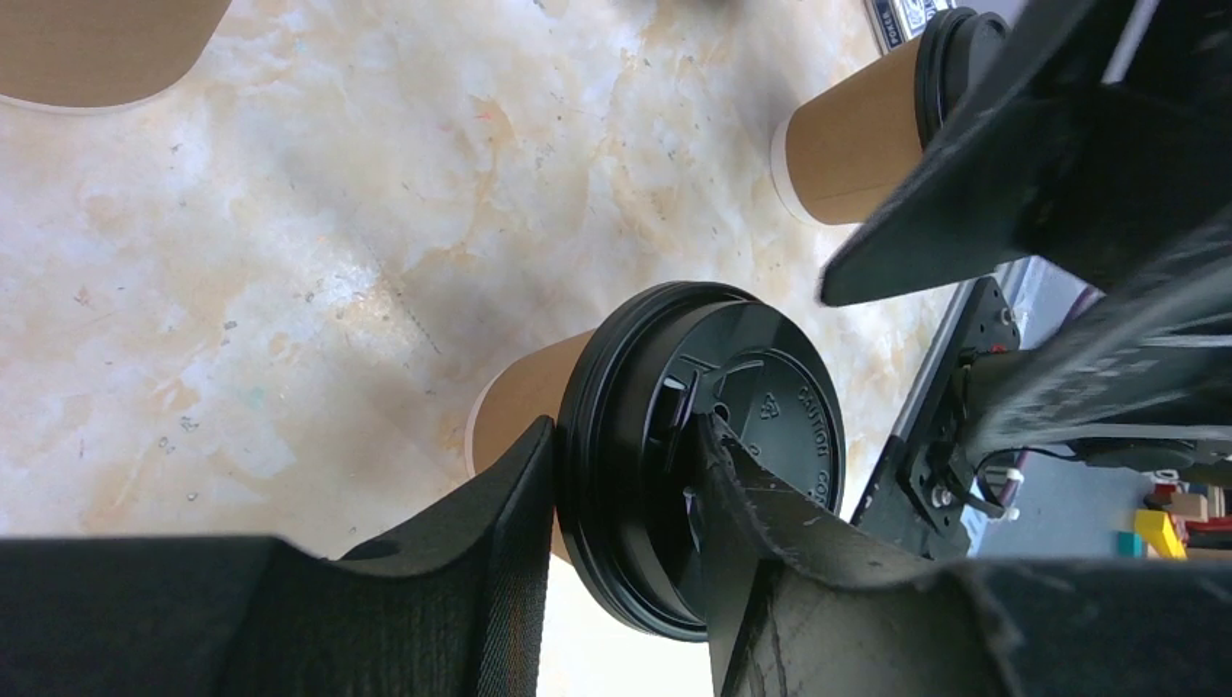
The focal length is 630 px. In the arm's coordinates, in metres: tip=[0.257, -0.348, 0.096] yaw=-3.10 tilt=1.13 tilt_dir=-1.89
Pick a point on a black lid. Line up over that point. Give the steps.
Black lid: pixel (695, 352)
Going straight down, the gripper lands at: (626, 430)
Error right in the image ≈ 0.007 m
Error up in the image ≈ 0.018 m
Image right, in the arm's axes = (cos(yaw), sin(yaw)) = (cos(-3.10), sin(-3.10)) = (-0.999, -0.042)
Image up, in the arm's axes = (-sin(yaw), cos(yaw)) = (0.042, -0.999)
Move = error right × image right + error up × image up = 0.007 × (-0.999, -0.042) + 0.018 × (0.042, -0.999) = (-0.006, -0.018) m
Target = tip + move = (0.257, -0.348) + (-0.006, -0.018) = (0.251, -0.366) m
Distance to move = √((-0.006)² + (-0.018)²) = 0.019 m
Lined up to begin with (within 0.02 m)? 0.019 < 0.02, so yes
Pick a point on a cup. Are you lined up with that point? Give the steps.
Cup: pixel (853, 138)
Going straight down, the gripper lands at: (626, 430)
Error right in the image ≈ 0.155 m
Error up in the image ≈ 0.135 m
Image right, in the arm's axes = (cos(yaw), sin(yaw)) = (cos(-3.10), sin(-3.10)) = (-0.999, -0.042)
Image up, in the arm's axes = (-sin(yaw), cos(yaw)) = (0.042, -0.999)
Move = error right × image right + error up × image up = 0.155 × (-0.999, -0.042) + 0.135 × (0.042, -0.999) = (-0.149, -0.141) m
Target = tip + move = (0.257, -0.348) + (-0.149, -0.141) = (0.108, -0.489) m
Distance to move = √((-0.149)² + (-0.141)²) = 0.205 m
Lined up (within 0.02 m)? 0.205 ≥ 0.02, so no
